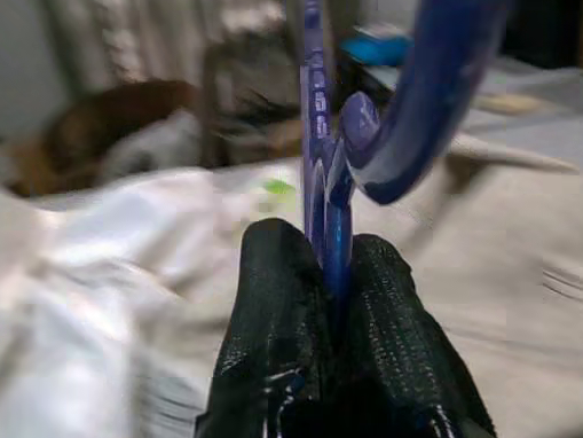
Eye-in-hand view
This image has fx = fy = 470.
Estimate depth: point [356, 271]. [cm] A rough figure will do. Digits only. 8
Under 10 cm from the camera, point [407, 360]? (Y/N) Y
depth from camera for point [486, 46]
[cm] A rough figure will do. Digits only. 5
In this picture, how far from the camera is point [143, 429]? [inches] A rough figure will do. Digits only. 8
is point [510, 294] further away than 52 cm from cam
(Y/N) N
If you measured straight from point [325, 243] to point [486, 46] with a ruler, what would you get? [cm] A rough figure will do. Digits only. 4
